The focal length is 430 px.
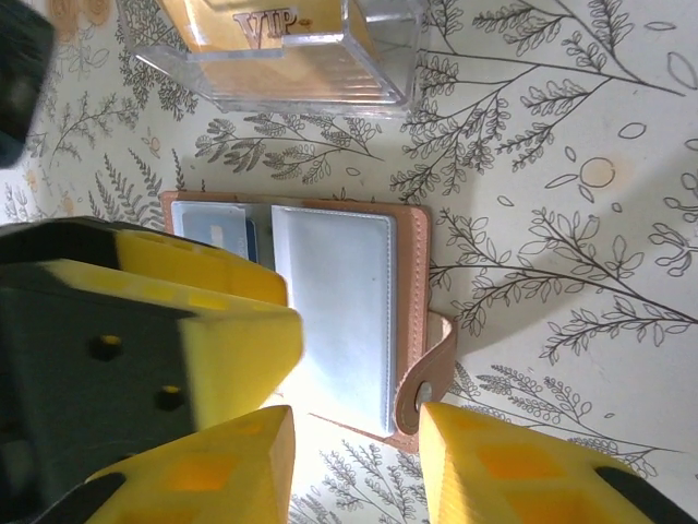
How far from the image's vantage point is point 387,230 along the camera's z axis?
0.162 meters

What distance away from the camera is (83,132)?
0.280m

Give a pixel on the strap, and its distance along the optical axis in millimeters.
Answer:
[428, 370], 133 millimeters

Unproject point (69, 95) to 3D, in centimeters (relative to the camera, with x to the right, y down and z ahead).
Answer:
(-18.8, -11.0, 28.0)

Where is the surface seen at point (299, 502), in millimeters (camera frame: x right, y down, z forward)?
(-30, 136, 239)

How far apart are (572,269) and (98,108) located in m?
0.280

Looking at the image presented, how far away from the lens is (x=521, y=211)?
0.460ft

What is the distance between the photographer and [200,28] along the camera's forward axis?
0.160 m

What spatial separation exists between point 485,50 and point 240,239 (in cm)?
12.9

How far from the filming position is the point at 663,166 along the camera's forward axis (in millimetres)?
117

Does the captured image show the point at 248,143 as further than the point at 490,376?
Yes

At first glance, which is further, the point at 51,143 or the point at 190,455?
the point at 51,143

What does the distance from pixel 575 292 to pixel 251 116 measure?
15.3 cm

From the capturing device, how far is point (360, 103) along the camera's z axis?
0.535 ft

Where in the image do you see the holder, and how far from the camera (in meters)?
(333, 307), 0.180 meters

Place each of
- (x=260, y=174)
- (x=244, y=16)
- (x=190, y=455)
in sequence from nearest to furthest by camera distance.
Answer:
1. (x=190, y=455)
2. (x=244, y=16)
3. (x=260, y=174)

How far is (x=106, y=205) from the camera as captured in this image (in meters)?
0.283

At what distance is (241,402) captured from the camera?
0.103m

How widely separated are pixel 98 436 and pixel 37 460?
0.014m

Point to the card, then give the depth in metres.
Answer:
(219, 231), 0.207 metres

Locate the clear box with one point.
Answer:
(274, 76)
